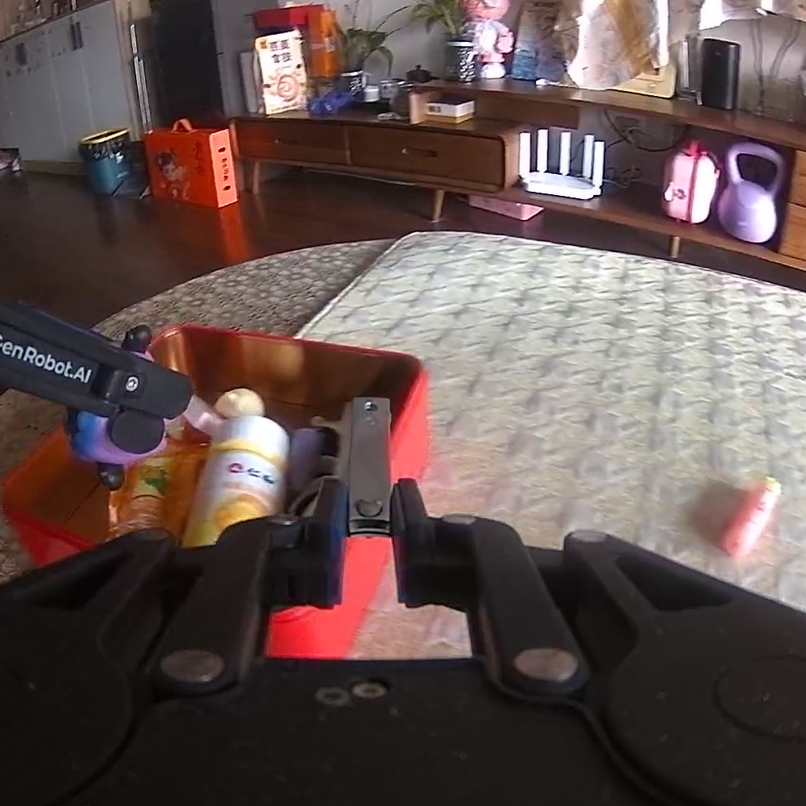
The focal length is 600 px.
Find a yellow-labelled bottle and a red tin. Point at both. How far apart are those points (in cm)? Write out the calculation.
Yellow-labelled bottle: at (243, 472), depth ≈ 28.8 cm
Red tin: at (303, 359), depth ≈ 37.6 cm
Offset across the image ≈ 5.9 cm
Depth offset = 37.6 − 28.8 = 8.8 cm
Total distance = √(offset across the image² + depth offset²) = √(5.9² + 8.8²) = 10.6 cm
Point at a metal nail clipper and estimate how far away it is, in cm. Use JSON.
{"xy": [367, 454], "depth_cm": 14.4}
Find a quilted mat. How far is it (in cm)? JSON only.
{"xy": [626, 367], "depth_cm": 42.7}
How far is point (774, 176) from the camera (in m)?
1.298
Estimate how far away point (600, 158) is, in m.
1.679
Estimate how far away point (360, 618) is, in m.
0.267
